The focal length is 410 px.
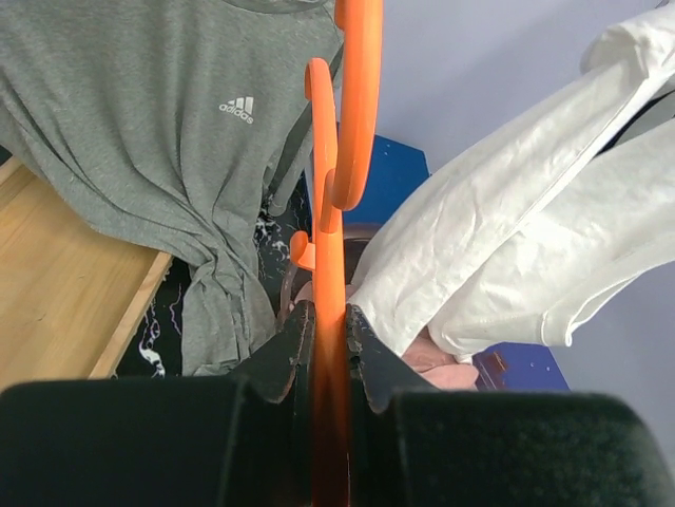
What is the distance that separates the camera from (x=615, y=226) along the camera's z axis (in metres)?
0.38

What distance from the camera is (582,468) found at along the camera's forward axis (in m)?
0.03

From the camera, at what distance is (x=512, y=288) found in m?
0.43

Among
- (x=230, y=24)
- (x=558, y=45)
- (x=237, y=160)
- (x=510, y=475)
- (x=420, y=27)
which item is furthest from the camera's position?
(x=558, y=45)

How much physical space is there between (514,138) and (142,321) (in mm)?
512

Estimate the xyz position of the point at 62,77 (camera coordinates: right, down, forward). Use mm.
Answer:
(-298, -194, 438)

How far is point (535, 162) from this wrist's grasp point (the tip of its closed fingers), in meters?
0.31

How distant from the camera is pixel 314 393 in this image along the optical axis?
109mm

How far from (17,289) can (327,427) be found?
22.17 inches

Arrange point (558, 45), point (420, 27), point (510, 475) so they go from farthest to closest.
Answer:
point (558, 45), point (420, 27), point (510, 475)

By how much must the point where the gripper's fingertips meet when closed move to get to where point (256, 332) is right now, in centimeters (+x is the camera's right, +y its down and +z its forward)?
(-11.8, 8.9, 44.7)

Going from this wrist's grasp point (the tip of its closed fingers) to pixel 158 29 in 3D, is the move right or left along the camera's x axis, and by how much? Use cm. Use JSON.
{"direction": "left", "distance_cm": 18.8}

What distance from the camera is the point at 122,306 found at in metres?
0.55

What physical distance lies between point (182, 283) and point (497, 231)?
45.5 centimetres

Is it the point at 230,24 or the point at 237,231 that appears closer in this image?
the point at 230,24

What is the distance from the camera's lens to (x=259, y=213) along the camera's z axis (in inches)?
30.40

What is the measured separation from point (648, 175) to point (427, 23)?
1.851ft

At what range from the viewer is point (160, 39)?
43.7 centimetres

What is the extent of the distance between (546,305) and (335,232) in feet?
1.16

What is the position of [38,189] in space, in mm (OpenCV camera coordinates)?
(-432, -97, 584)

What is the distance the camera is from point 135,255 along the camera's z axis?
1.968 feet

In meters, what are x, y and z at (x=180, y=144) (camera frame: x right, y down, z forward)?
(-0.213, -0.152, 0.551)

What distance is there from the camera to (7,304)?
0.49 m

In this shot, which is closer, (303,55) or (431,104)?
(303,55)

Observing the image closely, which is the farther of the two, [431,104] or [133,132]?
[431,104]

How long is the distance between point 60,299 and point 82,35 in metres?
0.32

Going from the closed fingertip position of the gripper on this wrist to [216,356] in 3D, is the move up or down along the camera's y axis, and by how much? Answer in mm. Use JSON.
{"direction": "down", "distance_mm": 117}
